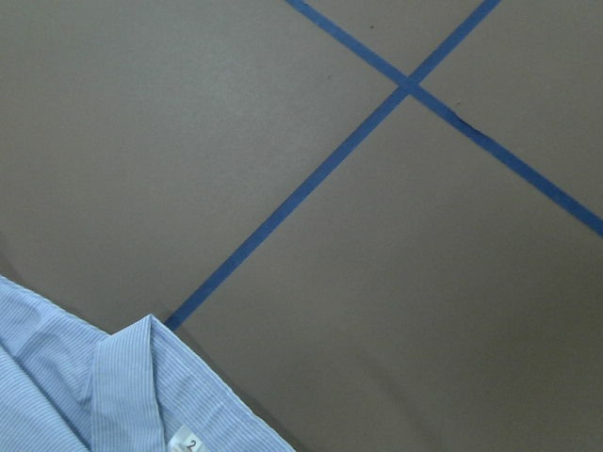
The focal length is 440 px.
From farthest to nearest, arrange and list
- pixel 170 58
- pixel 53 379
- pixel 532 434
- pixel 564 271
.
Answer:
pixel 170 58
pixel 53 379
pixel 564 271
pixel 532 434

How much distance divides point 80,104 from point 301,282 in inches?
9.73

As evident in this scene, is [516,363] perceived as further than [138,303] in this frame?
No

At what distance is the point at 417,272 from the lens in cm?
29.2

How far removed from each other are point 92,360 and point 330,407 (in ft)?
0.555

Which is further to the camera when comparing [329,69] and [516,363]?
[329,69]

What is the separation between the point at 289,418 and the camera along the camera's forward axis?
280 millimetres

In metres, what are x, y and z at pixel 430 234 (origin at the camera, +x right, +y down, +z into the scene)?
(0.087, 0.006, 0.298)

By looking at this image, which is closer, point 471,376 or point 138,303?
point 471,376

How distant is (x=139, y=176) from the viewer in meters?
0.343

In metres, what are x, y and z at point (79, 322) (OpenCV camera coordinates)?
(-0.160, 0.070, 0.313)

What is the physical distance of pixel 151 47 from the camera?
37.6cm

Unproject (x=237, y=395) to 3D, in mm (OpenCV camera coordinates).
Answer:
(-43, 113, 288)

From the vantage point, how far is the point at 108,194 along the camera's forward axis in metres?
0.343

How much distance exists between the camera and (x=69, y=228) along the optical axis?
0.340 metres

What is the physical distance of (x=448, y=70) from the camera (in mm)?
328

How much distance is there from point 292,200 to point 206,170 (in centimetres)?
7.2

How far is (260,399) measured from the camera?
0.286 metres

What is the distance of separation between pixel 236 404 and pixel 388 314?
0.115m

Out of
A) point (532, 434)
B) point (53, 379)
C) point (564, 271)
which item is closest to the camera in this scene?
point (532, 434)

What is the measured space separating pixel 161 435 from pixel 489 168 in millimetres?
285

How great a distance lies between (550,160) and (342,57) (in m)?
0.171

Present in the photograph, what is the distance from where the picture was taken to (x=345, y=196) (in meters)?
0.314
